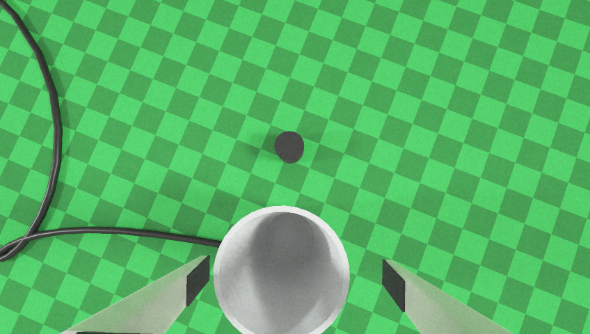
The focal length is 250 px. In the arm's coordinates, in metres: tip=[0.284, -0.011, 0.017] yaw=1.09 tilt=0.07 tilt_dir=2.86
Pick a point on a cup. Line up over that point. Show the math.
Cup: at (281, 273)
Spot straight below the gripper: (297, 246)
Offset right in the image: about -0.011 m
Offset up in the image: about -0.015 m
Image right, in the arm's axes = (cos(yaw), sin(yaw)) = (cos(1.09), sin(1.09)) = (0.462, 0.887)
Image up, in the arm's axes = (-sin(yaw), cos(yaw)) = (-0.887, 0.462)
Move = offset right * image right + offset up * image up = -0.011 * (0.462, 0.887) + (-0.015) * (-0.887, 0.462) = (0.008, -0.017) m
Target = tip + move = (0.284, -0.011) + (0.008, -0.017) = (0.292, -0.028) m
Distance to move = sqrt(0.008^2 + (-0.017)^2) = 0.019 m
Lined up to begin with (within 0.02 m)? 0.019 < 0.02, so yes
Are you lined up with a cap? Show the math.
Cap: at (289, 147)
Spot straight below the gripper: (297, 246)
Offset right in the image: about -0.007 m
Offset up in the image: about 0.081 m
Image right, in the arm's axes = (cos(yaw), sin(yaw)) = (cos(1.09), sin(1.09)) = (0.462, 0.887)
Image up, in the arm's axes = (-sin(yaw), cos(yaw)) = (-0.887, 0.462)
Move = offset right * image right + offset up * image up = -0.007 * (0.462, 0.887) + 0.081 * (-0.887, 0.462) = (-0.075, 0.031) m
Target = tip + move = (0.284, -0.011) + (-0.075, 0.031) = (0.209, 0.020) m
Distance to move = sqrt((-0.075)^2 + 0.031^2) = 0.081 m
Lined up (within 0.02 m)? 0.081 >= 0.02, so no
